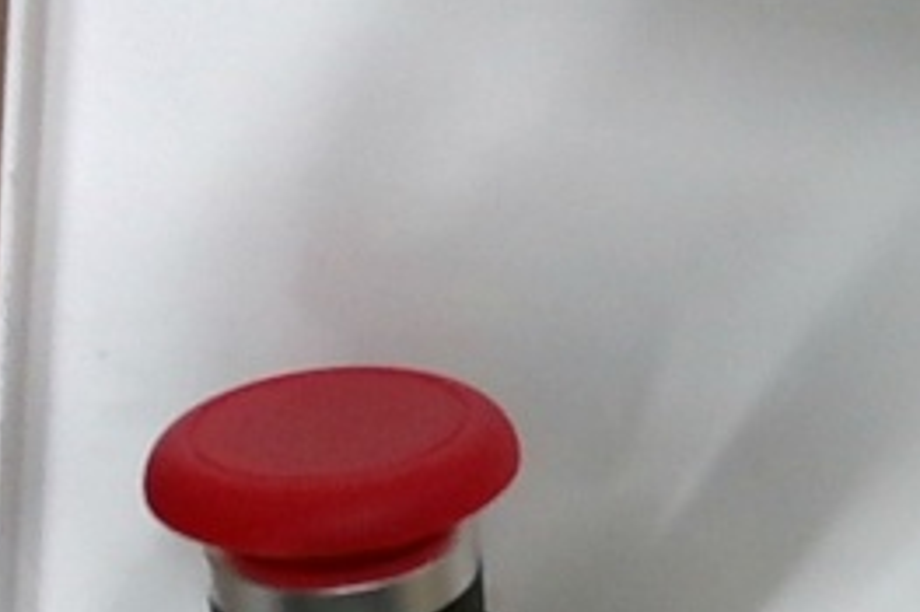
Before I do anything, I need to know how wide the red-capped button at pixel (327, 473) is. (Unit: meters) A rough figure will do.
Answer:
0.04 meters.
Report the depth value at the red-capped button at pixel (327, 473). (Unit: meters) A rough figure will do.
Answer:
0.13 meters.
